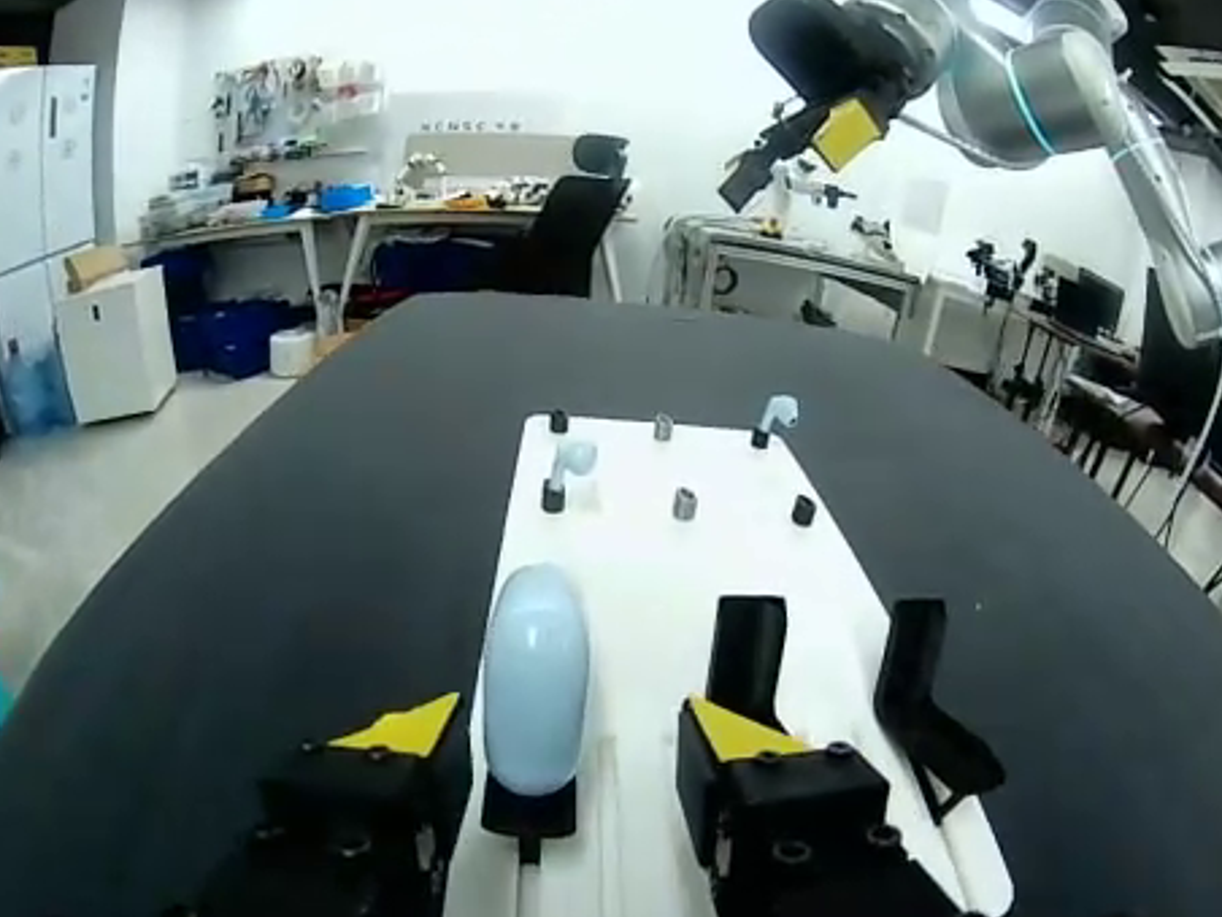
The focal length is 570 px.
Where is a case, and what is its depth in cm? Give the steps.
Location: (536, 672)
Edge pixels: (485, 680), (588, 680)
Apparent size = 588 − 485 = 103 px
Actual size ≈ 2.1 cm
Distance from the camera = focal length × actual size / apparent size = 570 × 2.1 / 103 = 11.6 cm
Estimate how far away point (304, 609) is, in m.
0.20
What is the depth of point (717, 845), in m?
0.08
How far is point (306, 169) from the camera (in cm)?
256.4
